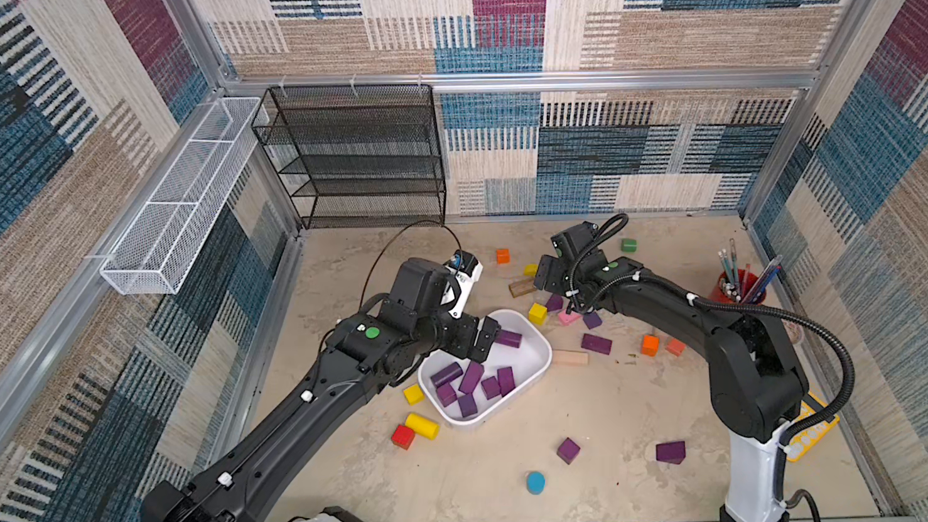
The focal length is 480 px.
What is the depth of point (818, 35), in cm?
91.3
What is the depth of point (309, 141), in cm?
108.8
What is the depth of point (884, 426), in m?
0.849
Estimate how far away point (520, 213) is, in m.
1.264
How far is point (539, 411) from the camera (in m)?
0.921
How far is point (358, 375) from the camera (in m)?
0.501
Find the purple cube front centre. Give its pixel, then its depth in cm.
(568, 450), 84.5 cm
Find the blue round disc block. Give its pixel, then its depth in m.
(535, 481), 0.815 m
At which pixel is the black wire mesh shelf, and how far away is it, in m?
(326, 141), 1.080 m
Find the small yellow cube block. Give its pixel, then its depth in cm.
(415, 396), 88.0 cm
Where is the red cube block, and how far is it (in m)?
(403, 436), 0.871 m
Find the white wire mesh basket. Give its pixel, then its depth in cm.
(162, 244), 72.6 cm
